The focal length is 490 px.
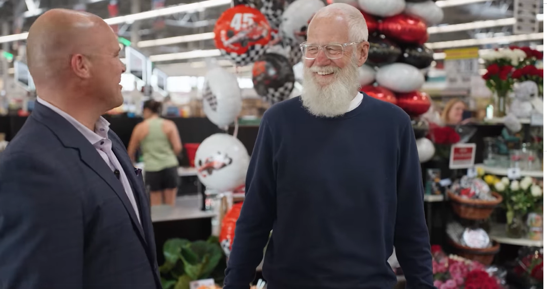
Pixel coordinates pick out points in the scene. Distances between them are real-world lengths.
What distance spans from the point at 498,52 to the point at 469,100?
23.4ft

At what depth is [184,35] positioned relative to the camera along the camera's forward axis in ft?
57.0

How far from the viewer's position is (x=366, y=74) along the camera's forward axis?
131 inches

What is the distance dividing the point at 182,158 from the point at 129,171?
228 inches

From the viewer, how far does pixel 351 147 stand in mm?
1549

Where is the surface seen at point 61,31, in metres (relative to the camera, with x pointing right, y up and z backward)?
(-0.49, 0.26, -1.14)

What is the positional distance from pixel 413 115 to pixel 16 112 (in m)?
7.74

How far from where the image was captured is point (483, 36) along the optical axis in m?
16.6

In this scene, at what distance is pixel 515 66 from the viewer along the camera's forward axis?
4344mm

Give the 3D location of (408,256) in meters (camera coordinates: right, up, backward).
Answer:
(0.45, -0.38, -1.66)

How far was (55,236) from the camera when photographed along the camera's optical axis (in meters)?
1.03

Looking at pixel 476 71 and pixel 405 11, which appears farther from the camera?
pixel 476 71

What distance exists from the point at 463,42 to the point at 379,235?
17.7 m

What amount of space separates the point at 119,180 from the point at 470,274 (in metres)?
2.83

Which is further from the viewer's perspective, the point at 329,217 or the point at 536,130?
the point at 536,130

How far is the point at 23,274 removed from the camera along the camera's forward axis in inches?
39.3

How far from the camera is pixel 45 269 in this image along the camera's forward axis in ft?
3.32

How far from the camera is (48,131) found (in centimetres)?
112

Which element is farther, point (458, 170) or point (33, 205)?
point (458, 170)

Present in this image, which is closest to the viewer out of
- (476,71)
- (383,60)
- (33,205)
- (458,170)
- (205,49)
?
(33,205)

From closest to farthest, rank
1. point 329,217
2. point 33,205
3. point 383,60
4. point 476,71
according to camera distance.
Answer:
1. point 33,205
2. point 329,217
3. point 383,60
4. point 476,71

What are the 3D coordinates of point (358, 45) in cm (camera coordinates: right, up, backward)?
(28, 32, -162)

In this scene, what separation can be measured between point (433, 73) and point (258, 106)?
17.3ft
